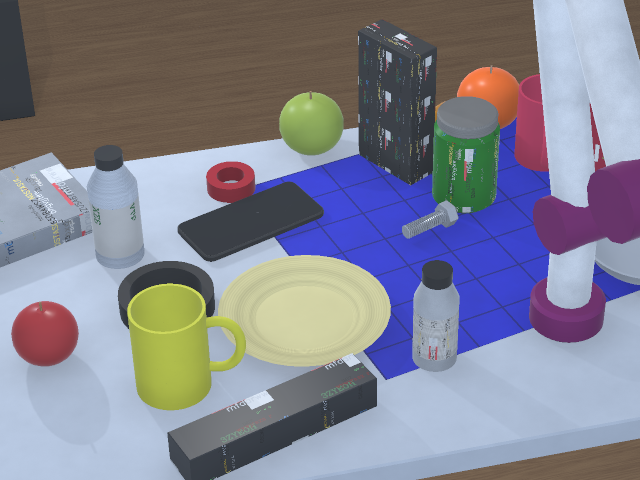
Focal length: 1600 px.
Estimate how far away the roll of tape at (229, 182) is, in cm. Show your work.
Actual size ≈ 5.4 cm
Edge pixels: (207, 182), (254, 182)
Apparent size = 254 - 207 = 47 px
Distance = focal length × actual size / apparent size = 1600 × 5.4 / 47 = 183.8 cm
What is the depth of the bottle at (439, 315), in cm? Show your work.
Actual size ≈ 4.4 cm
Edge pixels: (413, 315), (458, 316)
Apparent size = √((458 - 413)² + (316 - 315)²) = 45 px
Distance = focal length × actual size / apparent size = 1600 × 4.4 / 45 = 156.4 cm
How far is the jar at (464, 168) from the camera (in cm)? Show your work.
Actual size ≈ 12.9 cm
Edge pixels: (463, 212), (468, 96)
Apparent size = √((468 - 463)² + (212 - 96)²) = 116 px
Distance = focal length × actual size / apparent size = 1600 × 12.9 / 116 = 177.9 cm
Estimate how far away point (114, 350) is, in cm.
163.4
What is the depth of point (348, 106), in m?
3.344
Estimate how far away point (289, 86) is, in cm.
341.0
